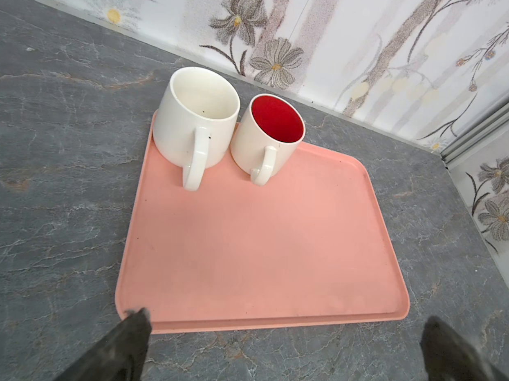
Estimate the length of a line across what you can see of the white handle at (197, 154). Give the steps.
Physical size ≈ 6.8 cm
Edge pixels: (187, 190), (206, 128)
Size in the image = √((206 − 187)² + (190 − 128)²) = 65 px
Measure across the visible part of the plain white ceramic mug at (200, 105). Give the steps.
Physical size ≈ 11.6 cm
Edge pixels: (179, 166), (213, 72)
Size in the image = √((213 − 179)² + (166 − 72)²) = 100 px
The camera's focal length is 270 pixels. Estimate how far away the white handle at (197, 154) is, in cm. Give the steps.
Depth = focal length × physical size / size in the image = 270 × 6.8 / 65 = 28.2 cm
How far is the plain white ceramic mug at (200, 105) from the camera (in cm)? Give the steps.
Depth = focal length × physical size / size in the image = 270 × 11.6 / 100 = 31.3 cm
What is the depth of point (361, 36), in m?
0.537
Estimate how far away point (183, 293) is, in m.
0.272
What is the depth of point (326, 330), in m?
0.329
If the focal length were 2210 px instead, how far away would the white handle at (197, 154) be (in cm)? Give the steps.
Depth = focal length × physical size / size in the image = 2210 × 6.8 / 65 = 231.2 cm
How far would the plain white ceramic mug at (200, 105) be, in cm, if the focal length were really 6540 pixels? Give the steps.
Depth = focal length × physical size / size in the image = 6540 × 11.6 / 100 = 758.6 cm
